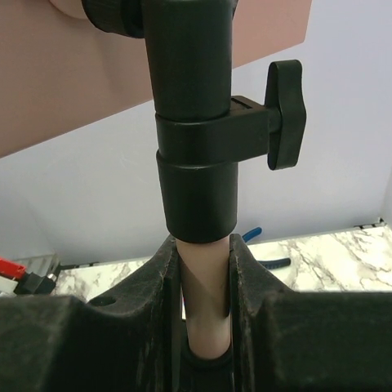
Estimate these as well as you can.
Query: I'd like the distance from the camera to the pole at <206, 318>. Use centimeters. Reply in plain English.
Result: Seen from the camera, the pole at <206, 318> lies at a depth of 12.2 centimeters.
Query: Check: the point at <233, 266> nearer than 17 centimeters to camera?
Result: Yes.
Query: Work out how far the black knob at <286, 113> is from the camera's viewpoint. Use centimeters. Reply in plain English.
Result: The distance from the camera to the black knob at <286, 113> is 10.6 centimeters.
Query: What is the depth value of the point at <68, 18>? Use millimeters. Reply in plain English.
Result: The point at <68, 18> sits 106 millimeters from the camera.
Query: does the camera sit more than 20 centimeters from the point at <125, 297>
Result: No.
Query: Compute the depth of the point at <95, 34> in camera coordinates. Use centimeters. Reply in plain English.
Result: The point at <95, 34> lies at roughly 11.3 centimeters from the camera.
